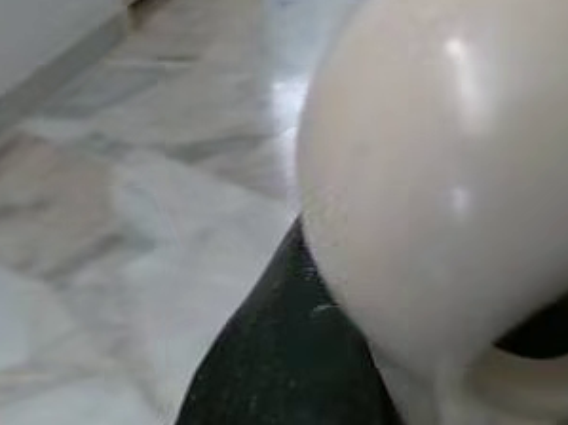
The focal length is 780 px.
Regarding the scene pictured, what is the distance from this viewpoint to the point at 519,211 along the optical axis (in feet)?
0.172

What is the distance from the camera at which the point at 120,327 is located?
118.5 cm

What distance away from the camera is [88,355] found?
114.6 centimetres

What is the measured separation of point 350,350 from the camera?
0.212 feet

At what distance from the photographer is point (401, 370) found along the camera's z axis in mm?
58

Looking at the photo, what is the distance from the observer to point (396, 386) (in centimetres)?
6.2

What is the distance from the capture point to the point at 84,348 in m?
1.157

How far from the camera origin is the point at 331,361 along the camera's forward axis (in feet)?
0.212
